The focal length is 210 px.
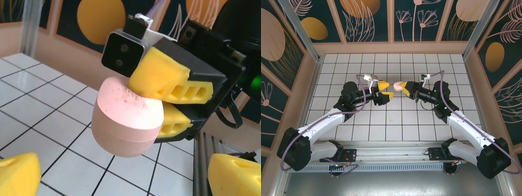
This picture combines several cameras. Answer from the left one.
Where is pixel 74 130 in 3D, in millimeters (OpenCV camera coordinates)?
(-143, 80, 531)

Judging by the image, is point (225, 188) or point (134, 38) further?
point (134, 38)

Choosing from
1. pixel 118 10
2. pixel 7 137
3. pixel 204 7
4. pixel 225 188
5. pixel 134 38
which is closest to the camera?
pixel 225 188

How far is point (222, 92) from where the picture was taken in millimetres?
174

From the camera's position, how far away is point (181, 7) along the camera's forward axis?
0.631 m

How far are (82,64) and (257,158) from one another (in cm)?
61.3

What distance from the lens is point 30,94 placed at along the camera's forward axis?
585mm

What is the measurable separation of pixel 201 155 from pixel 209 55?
528 millimetres

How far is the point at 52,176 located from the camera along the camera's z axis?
404 mm

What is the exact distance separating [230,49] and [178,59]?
0.062 metres

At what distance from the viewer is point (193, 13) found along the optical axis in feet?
2.066

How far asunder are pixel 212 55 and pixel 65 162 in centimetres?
37.5

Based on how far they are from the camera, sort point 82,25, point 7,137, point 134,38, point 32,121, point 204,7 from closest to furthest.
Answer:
point 134,38 → point 7,137 → point 32,121 → point 204,7 → point 82,25

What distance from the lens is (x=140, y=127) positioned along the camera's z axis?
110 mm

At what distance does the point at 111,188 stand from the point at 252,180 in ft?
1.301

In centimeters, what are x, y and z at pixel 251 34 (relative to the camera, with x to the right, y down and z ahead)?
(12.4, -6.5, 21.6)

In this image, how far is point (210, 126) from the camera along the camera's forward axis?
2.465ft

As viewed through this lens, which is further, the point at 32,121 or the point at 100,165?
the point at 32,121

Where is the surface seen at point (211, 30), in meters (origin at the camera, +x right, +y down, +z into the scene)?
(0.071, -0.059, 0.184)

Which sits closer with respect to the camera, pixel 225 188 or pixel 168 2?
pixel 225 188

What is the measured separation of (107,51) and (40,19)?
2.206 feet

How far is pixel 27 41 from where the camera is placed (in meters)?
0.785

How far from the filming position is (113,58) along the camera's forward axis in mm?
223
